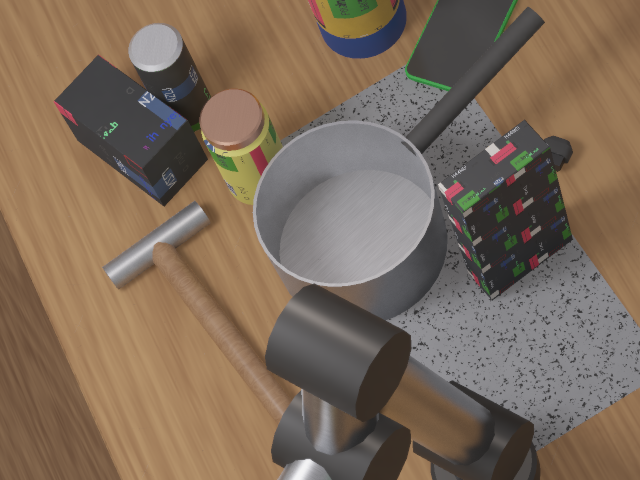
[request] What distance is the can at x=169, y=70 from the camera at, in centimetres?
[reply] 230
[request] How far does the camera sit from the pot at x=368, y=199, in centimetres?
[reply] 233
[request] How far is the jar at x=239, y=139 from me, looking through this camera, in centimetres?
[reply] 225
[request] Checking: how far is the pot at x=368, y=199 from pixel x=402, y=461, in centimetres?
[reply] 53
[request] What's the distance between the jar at x=239, y=139 and the box at x=131, y=130, in centimetres?
[reply] 13
